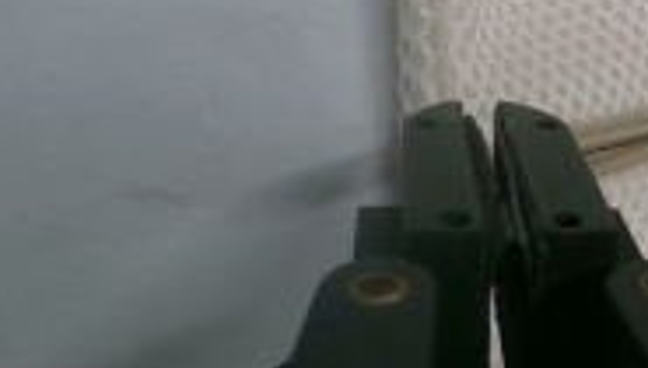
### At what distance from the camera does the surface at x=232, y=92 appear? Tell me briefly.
Around 11.1 cm.

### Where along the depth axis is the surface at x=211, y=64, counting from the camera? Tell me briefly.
10.9 cm or so.

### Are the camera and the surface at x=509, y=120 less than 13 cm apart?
yep

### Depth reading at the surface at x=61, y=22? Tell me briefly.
Roughly 9.8 cm from the viewpoint.

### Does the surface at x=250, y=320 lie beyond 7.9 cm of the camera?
yep

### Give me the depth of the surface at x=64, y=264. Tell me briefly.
About 10.0 cm from the camera.

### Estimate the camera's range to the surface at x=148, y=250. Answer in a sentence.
It's about 10.5 cm away.

